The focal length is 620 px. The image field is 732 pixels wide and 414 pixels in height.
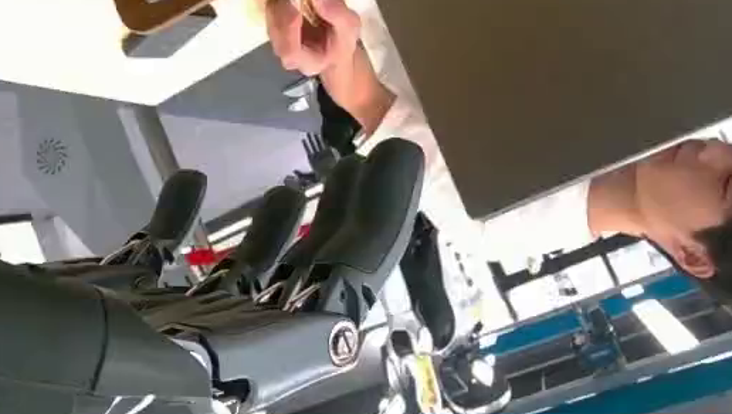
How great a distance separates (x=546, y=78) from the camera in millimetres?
298

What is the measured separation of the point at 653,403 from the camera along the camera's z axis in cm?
442.6

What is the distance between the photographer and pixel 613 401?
4496 millimetres

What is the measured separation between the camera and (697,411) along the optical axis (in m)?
4.371

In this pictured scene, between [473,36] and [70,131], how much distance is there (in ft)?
4.463

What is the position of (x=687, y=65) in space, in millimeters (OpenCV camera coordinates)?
(139, -62, 279)

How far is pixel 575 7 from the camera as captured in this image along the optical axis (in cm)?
30.2

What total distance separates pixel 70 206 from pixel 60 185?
5.9 cm

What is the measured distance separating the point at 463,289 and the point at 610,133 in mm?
1929

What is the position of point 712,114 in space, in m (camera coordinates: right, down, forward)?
(0.144, -0.039, 0.271)

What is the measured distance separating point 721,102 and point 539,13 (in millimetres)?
89

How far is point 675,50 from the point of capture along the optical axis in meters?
0.282

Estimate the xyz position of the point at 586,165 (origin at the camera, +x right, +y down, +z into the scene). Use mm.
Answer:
(96, -19, 281)

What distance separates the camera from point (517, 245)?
95.1 centimetres

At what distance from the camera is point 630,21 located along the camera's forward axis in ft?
0.957

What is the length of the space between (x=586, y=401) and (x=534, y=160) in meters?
4.698

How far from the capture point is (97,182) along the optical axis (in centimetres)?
141.4
